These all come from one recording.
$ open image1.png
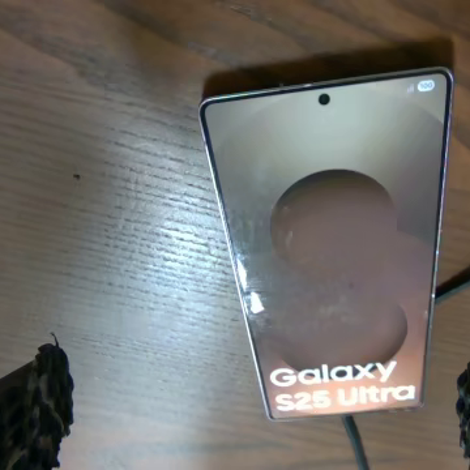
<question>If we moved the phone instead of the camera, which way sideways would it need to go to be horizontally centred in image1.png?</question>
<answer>left</answer>
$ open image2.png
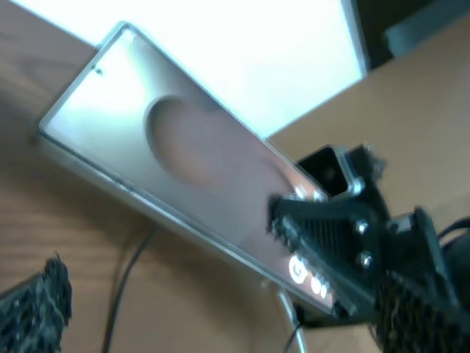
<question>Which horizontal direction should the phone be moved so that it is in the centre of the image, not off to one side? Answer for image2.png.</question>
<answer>right</answer>
